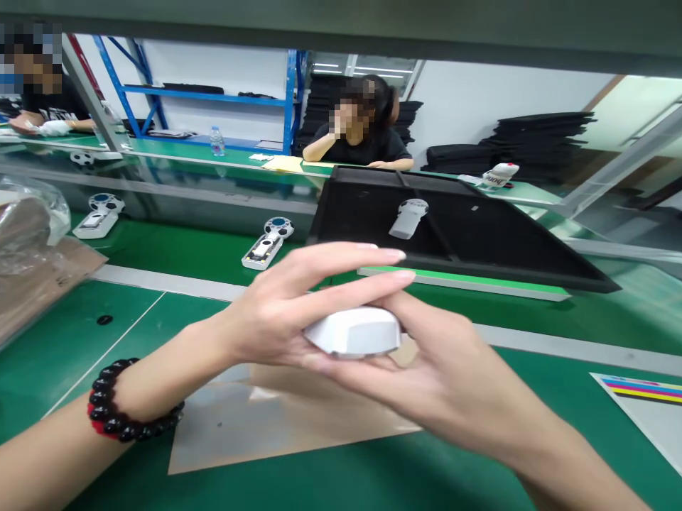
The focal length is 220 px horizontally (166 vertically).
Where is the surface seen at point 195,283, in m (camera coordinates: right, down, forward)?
(-0.252, 0.066, 0.340)

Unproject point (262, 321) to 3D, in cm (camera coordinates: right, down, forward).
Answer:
(-4.1, 4.7, 11.1)

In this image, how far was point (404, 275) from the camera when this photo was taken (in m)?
0.124

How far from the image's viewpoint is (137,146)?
276.1 cm

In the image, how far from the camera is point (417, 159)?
3.021 m

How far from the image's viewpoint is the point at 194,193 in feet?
2.034

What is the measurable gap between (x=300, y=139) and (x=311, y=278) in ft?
10.274

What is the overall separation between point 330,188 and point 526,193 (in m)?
0.996

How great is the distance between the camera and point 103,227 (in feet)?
1.245

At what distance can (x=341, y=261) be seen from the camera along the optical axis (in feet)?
0.395

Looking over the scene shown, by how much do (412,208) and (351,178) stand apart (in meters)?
0.379

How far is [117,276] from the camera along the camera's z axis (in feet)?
1.004

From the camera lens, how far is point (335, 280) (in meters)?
0.411

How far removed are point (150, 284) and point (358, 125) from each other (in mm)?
1190

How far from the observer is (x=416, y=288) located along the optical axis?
426 mm

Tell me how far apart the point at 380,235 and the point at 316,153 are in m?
0.919

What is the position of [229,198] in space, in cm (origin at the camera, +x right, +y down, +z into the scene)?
(-34.8, -23.9, 63.3)

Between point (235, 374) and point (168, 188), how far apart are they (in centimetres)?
71.6
